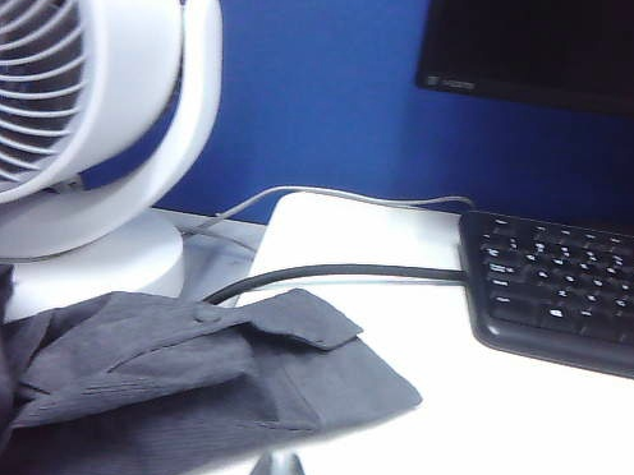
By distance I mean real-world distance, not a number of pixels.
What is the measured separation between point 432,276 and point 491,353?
3.23 inches

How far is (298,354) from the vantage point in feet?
0.974

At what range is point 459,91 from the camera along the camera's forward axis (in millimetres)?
402

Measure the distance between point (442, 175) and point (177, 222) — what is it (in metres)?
0.265

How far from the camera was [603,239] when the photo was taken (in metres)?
0.424

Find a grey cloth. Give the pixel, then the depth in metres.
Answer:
(171, 386), 0.221 metres

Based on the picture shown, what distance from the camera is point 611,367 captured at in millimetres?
335

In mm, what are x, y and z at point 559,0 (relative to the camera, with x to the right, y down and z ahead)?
(155, -152, 366)

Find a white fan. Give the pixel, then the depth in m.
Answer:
(59, 86), 0.288 m

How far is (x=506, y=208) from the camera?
0.579m

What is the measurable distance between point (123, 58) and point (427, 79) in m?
0.203

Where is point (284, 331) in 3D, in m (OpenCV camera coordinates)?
(-0.016, 0.047, 0.290)

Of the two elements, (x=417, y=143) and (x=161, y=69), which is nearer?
(x=161, y=69)

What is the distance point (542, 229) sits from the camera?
0.429 m

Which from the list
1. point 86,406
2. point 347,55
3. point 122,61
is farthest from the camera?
point 347,55

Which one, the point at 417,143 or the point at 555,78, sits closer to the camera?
the point at 555,78

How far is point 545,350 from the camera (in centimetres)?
33.9

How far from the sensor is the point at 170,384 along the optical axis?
0.724ft

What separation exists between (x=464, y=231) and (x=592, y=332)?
12.1 centimetres
